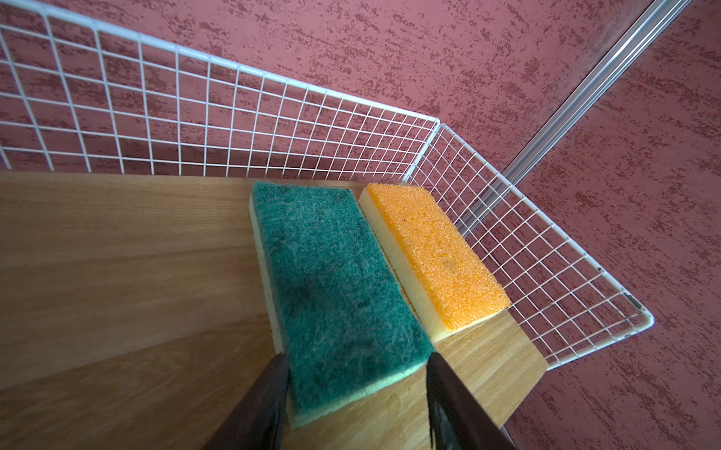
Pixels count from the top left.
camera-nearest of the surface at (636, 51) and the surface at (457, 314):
the surface at (457, 314)
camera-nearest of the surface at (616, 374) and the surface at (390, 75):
the surface at (390, 75)
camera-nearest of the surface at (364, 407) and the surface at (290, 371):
the surface at (290, 371)
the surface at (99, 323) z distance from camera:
9.5cm
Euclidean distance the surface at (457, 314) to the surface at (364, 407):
7.1cm
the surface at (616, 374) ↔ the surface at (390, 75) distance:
66.4cm
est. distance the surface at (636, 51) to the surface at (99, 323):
77.8cm
